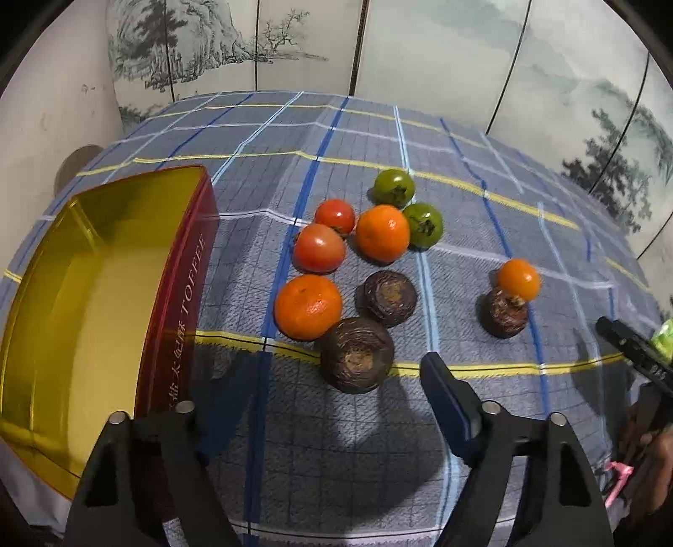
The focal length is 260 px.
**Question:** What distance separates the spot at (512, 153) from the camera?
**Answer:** About 0.42 metres

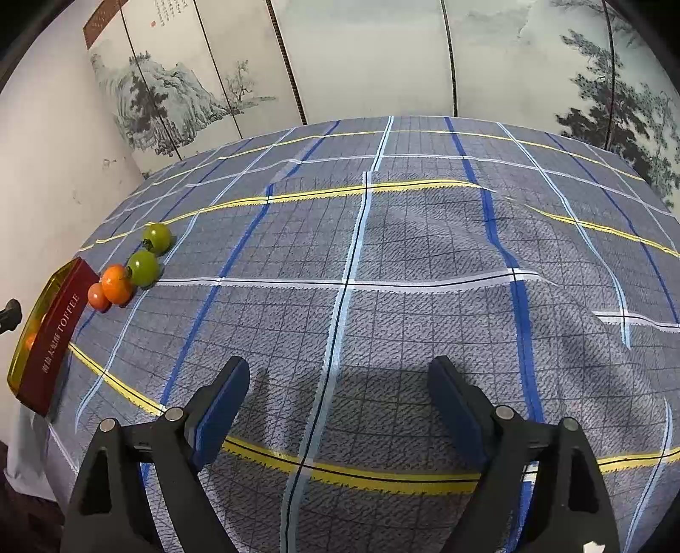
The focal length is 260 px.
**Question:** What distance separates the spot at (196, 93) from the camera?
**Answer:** About 0.86 metres

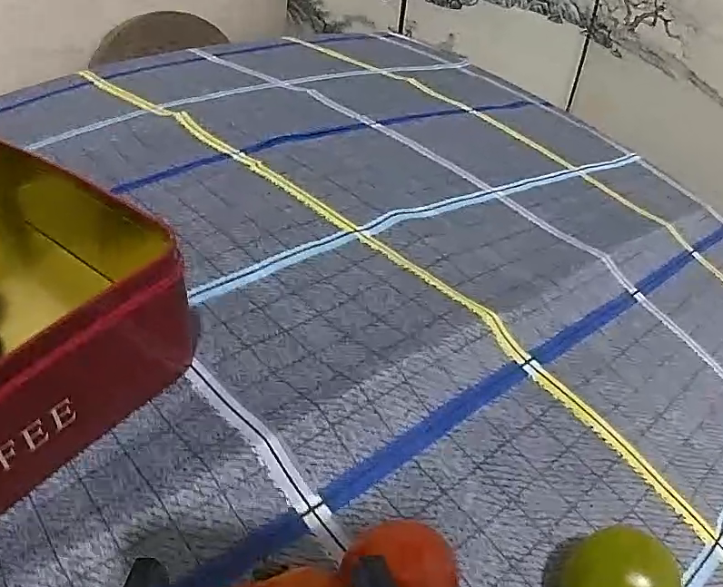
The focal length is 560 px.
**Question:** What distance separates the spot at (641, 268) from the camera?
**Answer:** About 0.30 metres

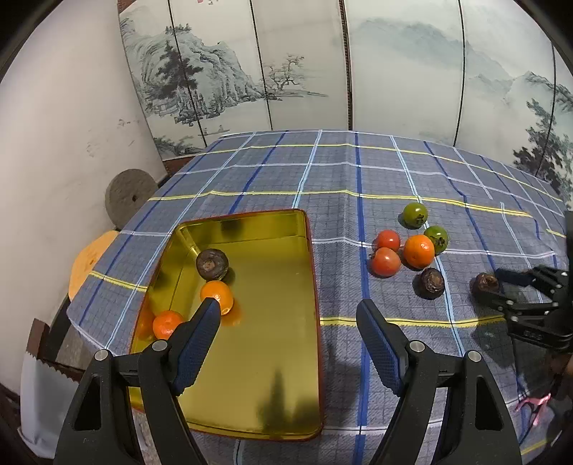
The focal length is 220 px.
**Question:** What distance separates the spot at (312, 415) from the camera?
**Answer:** About 0.15 metres

